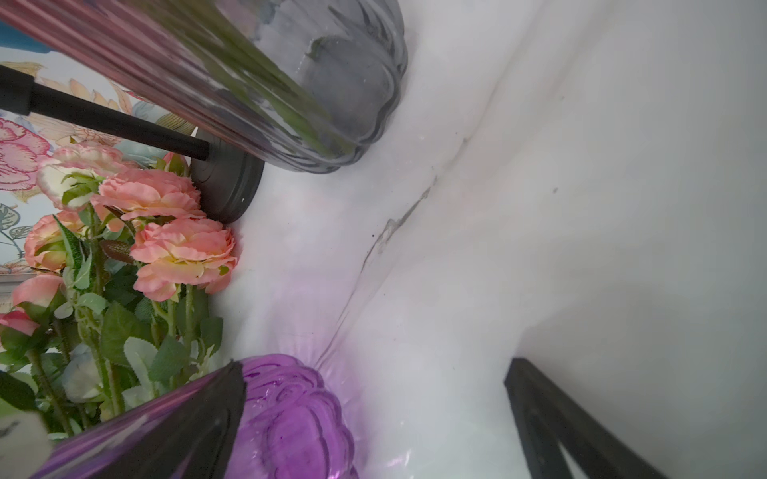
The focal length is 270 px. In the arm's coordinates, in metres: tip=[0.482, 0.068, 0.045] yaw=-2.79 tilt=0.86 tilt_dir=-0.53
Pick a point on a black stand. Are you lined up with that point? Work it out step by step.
Black stand: at (227, 170)
Going straight down, the gripper lands at: (418, 361)
Offset right in the picture ~ -0.155 m
Offset up in the picture ~ 0.112 m
Picture right, in the arm's axes = (cos(yaw), sin(yaw)) = (cos(-2.79), sin(-2.79)) = (-0.939, -0.344)
Picture up, in the arm's axes = (-sin(yaw), cos(yaw)) = (0.344, -0.939)
Move = offset right * picture right + offset up * picture up = -0.155 * (-0.939, -0.344) + 0.112 * (0.344, -0.939) = (0.184, -0.052) m
Goal = tip + move = (0.482, 0.068) + (0.184, -0.052) = (0.666, 0.016) m
Distance to move = sqrt(0.184**2 + (-0.052)**2) = 0.191 m
Lined up (within 0.02 m)? 0.191 >= 0.02, so no
